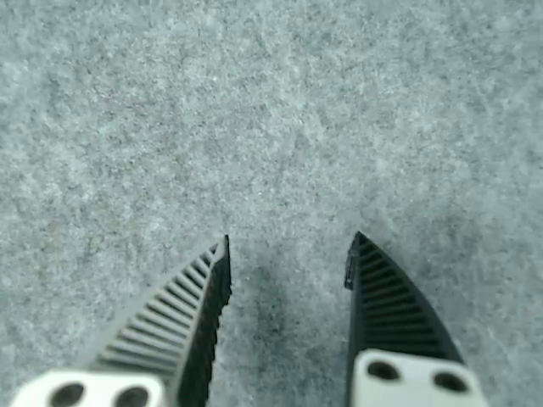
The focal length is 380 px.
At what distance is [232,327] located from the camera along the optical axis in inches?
5.74

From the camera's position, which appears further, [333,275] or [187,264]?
[333,275]

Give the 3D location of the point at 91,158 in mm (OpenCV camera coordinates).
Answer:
(-68, -17, 146)

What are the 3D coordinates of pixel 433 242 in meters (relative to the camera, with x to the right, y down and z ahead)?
(0.065, 0.015, 0.152)

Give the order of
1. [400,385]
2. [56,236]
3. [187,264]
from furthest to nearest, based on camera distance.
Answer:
[56,236], [187,264], [400,385]

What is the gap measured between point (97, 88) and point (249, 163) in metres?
0.065

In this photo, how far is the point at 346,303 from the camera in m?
0.148

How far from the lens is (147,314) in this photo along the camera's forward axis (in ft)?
0.303

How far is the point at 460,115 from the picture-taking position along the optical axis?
0.156m

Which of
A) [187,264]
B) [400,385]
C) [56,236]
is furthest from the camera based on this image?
[56,236]

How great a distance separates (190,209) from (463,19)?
0.445 feet

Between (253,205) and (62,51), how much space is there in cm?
9.4

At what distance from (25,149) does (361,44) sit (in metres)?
0.136

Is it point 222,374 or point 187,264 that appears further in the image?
point 222,374

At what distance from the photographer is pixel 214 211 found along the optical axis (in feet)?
0.484

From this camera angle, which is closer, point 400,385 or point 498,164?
point 400,385

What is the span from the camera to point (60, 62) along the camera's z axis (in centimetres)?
14.7

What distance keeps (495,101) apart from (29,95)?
0.604ft

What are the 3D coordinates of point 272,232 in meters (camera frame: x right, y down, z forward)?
(0.001, 0.011, 0.148)

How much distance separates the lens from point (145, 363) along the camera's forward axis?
0.080 meters

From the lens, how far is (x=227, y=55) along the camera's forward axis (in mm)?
151

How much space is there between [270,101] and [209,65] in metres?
0.027

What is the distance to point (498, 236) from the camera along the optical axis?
15.4 cm
